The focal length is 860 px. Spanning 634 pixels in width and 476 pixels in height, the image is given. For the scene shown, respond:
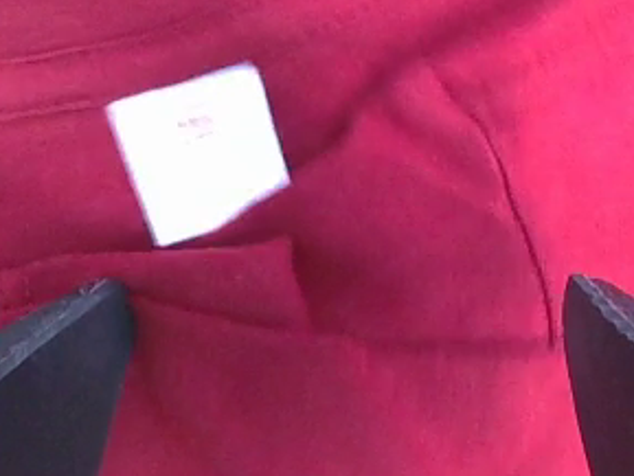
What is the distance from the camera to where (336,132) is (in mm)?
154

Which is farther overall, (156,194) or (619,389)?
(156,194)

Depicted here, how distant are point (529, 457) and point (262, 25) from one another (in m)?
0.099

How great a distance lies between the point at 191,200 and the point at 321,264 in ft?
0.085

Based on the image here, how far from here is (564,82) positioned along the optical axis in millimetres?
154

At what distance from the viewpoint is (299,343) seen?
0.160 meters

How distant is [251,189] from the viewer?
0.496 feet

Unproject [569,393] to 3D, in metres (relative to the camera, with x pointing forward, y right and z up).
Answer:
(0.169, 0.050, -0.031)

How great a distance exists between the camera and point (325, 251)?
15.6 centimetres

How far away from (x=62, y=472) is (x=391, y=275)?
2.54 inches

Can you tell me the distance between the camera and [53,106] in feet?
0.478

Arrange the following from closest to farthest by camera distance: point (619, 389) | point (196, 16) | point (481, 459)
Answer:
point (619, 389), point (196, 16), point (481, 459)

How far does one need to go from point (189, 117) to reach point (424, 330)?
5.8 cm

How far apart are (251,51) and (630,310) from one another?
0.249ft

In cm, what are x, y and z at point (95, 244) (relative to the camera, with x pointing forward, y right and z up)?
(15.2, -3.8, -0.1)

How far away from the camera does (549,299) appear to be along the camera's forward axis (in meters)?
0.162

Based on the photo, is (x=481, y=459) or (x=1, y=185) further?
(x=481, y=459)

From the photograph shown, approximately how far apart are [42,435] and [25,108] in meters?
0.056

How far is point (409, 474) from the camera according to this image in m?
0.165

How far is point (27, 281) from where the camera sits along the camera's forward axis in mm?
149

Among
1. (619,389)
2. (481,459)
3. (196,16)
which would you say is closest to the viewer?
(619,389)

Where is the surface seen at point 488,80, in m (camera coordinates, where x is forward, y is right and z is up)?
(0.151, 0.031, 0.028)
